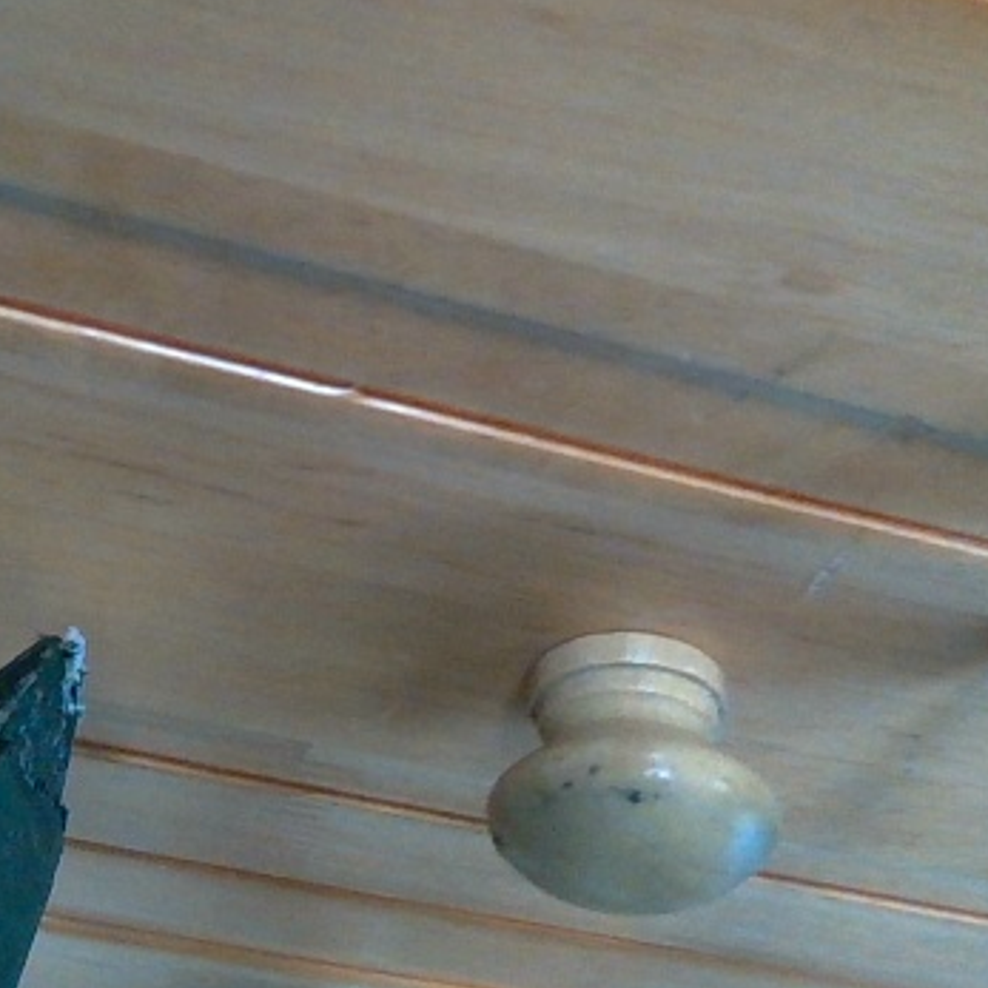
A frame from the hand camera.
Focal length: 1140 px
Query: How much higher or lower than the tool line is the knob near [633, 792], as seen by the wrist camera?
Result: down: 4 mm
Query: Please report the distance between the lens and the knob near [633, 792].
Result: 93 mm
